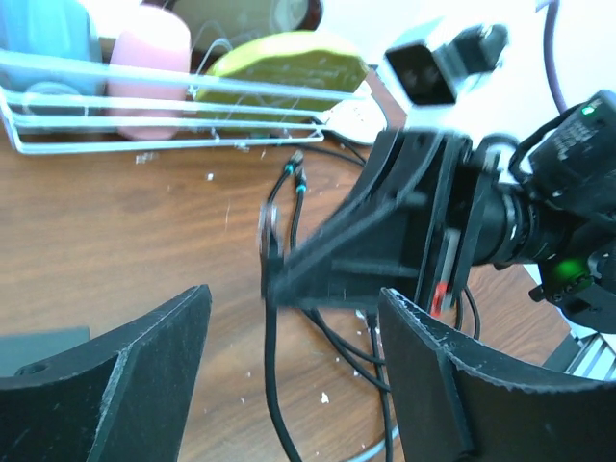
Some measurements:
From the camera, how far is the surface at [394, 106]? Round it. 0.81 metres.
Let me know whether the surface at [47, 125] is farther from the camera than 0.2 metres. Yes.
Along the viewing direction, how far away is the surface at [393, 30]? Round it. 0.84 metres.
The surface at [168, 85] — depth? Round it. 0.35 metres.
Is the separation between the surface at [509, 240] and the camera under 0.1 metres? No.
